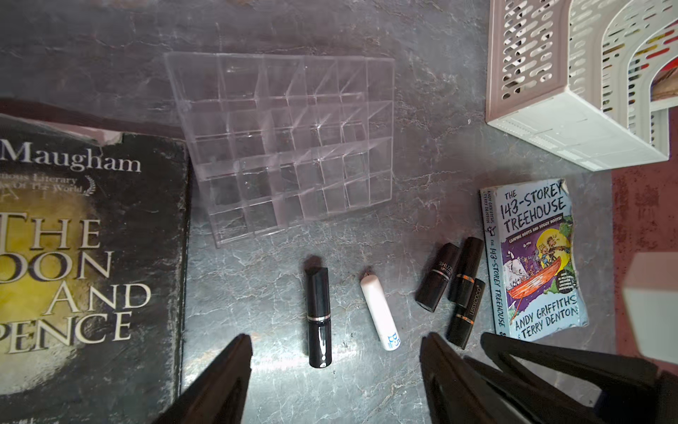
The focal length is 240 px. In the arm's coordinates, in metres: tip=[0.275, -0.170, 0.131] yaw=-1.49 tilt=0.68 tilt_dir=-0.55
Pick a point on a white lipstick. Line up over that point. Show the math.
White lipstick: pixel (379, 311)
Where the gripper would land: (275, 282)
Offset right in the image ~ 0.097 m
Offset up in the image ~ -0.032 m
Image right, in the arm's axes = (cos(yaw), sin(yaw)) = (cos(-1.49), sin(-1.49)) = (0.081, -0.997)
Image up, in the arm's axes = (-sin(yaw), cos(yaw)) = (0.997, 0.081)
Move = offset right * image right + offset up * image up = 0.097 * (0.081, -0.997) + (-0.032) * (0.997, 0.081) = (-0.024, -0.099) m
Goal = tip + move = (0.275, -0.170) + (-0.024, -0.099) = (0.251, -0.269) m
Length of the move = sqrt((-0.024)**2 + (-0.099)**2) = 0.102 m
Lined up to begin with (within 0.02 m)? 0.102 >= 0.02, so no
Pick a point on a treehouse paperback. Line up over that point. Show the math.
Treehouse paperback: pixel (532, 257)
Where the gripper would land: (275, 282)
Offset right in the image ~ 0.336 m
Offset up in the image ~ 0.005 m
Image right, in the arm's axes = (cos(yaw), sin(yaw)) = (cos(-1.49), sin(-1.49)) = (0.081, -0.997)
Image up, in the arm's axes = (-sin(yaw), cos(yaw)) = (0.997, 0.081)
Move = offset right * image right + offset up * image up = 0.336 * (0.081, -0.997) + 0.005 * (0.997, 0.081) = (0.032, -0.335) m
Goal = tip + move = (0.275, -0.170) + (0.032, -0.335) = (0.307, -0.505) m
Length of the move = sqrt(0.032**2 + (-0.335)**2) = 0.337 m
Lined up to begin with (within 0.02 m)? 0.337 >= 0.02, so no
